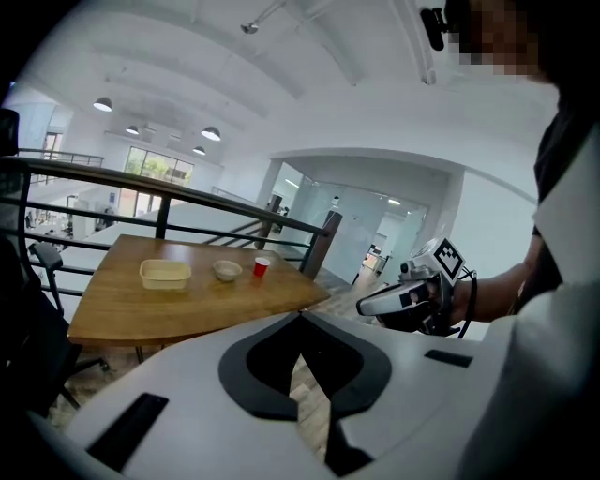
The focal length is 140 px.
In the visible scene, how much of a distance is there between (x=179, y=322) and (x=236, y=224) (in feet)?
7.628

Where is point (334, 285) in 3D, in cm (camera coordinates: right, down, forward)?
(76.0, 92.2, 287.9)

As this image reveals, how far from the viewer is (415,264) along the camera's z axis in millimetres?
204

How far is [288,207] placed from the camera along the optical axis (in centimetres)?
451.9

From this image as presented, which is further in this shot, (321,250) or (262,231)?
(262,231)

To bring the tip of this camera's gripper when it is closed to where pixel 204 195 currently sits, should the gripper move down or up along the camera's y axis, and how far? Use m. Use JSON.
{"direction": "up", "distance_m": 0.323}

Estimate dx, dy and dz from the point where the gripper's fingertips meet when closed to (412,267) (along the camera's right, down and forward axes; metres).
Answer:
(0.192, -0.009, 0.096)

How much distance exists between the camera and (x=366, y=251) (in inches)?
126.38

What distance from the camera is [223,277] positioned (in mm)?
520

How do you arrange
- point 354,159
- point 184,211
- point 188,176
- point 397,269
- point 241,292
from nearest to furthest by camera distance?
1. point 241,292
2. point 184,211
3. point 397,269
4. point 354,159
5. point 188,176

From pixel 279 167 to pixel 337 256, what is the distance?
2.830 meters

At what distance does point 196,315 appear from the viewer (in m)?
0.324

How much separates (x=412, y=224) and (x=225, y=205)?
3627 mm

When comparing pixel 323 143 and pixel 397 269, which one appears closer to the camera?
pixel 323 143

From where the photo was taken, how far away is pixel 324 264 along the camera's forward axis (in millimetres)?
3879

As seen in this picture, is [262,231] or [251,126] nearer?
[262,231]

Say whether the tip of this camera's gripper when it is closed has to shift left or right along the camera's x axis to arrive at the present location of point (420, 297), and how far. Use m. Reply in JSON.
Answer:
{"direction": "right", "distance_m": 0.174}

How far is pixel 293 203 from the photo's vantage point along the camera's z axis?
173.74 inches

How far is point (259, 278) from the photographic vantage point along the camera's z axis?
659 millimetres

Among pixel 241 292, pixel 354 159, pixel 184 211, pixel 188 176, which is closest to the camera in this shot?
pixel 241 292

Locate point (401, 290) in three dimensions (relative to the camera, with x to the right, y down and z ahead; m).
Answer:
(0.151, 0.070, 0.174)

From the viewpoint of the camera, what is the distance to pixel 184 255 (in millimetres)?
553

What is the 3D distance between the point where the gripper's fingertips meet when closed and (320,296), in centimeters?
65.2

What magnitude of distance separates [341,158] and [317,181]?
1068 millimetres

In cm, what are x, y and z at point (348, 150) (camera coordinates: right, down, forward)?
(68.3, -125.5, 168.5)

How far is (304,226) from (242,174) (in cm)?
352.0

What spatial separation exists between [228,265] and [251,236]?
52.3 cm
